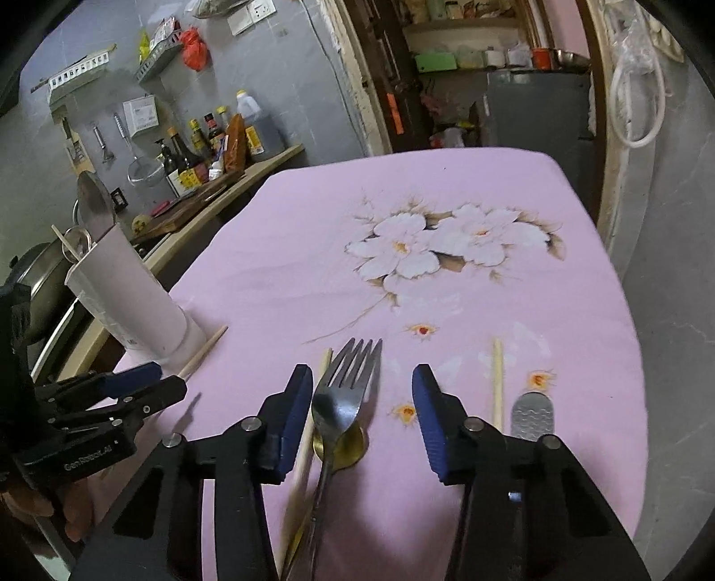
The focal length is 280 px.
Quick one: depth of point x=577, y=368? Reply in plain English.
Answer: The z-distance from the camera to point x=577, y=368 is 107 mm.
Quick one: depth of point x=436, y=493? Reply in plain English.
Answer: The z-distance from the camera to point x=436, y=493 is 93 mm.
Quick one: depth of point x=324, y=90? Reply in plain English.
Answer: The z-distance from the camera to point x=324, y=90 is 598 mm.
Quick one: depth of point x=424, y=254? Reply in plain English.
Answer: The z-distance from the camera to point x=424, y=254 is 209 mm.
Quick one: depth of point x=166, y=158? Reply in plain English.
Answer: The z-distance from the camera to point x=166, y=158 is 698 mm.
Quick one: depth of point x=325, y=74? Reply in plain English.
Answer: The z-distance from the camera to point x=325, y=74 is 559 mm.
